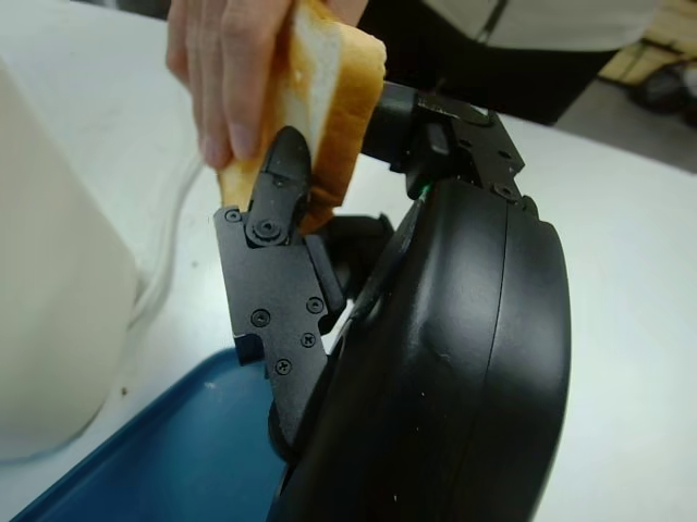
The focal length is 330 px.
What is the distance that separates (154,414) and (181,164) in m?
0.200

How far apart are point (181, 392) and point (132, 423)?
0.026 metres

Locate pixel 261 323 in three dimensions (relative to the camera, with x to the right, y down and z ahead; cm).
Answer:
(-1.7, 1.5, 7.1)

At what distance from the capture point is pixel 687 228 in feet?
1.139

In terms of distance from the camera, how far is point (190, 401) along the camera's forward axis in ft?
0.609

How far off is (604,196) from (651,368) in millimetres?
187

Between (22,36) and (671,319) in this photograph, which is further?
(22,36)

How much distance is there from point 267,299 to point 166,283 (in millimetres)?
180

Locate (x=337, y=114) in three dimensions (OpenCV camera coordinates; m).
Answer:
(-0.001, -0.039, 0.090)

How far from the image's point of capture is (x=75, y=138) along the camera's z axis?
289 millimetres

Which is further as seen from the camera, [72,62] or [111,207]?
[72,62]

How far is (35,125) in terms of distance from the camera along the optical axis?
116 millimetres

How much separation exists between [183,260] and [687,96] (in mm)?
2659

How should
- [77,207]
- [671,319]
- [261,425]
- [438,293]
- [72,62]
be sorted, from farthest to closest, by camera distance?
[72,62] → [671,319] → [261,425] → [77,207] → [438,293]

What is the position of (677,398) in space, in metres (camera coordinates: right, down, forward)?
(0.267, 0.112, 0.250)

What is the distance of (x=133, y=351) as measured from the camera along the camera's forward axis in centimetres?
19.6

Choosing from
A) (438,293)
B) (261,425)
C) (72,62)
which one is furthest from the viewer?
(72,62)

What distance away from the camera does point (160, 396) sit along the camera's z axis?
176mm

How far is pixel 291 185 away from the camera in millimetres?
89

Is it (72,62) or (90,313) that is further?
(72,62)

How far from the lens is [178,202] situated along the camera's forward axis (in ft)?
0.852

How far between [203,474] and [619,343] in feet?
1.043

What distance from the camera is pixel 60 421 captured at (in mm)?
151
